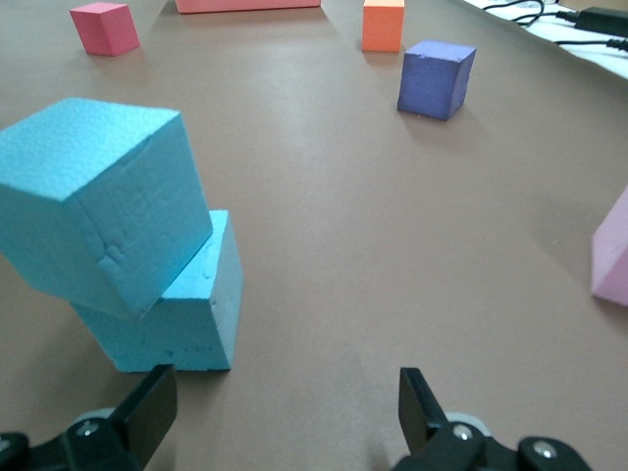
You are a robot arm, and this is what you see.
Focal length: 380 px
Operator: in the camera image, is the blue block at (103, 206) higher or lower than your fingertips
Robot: Higher
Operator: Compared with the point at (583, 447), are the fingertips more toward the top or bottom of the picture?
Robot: Top
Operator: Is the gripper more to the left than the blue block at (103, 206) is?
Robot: No
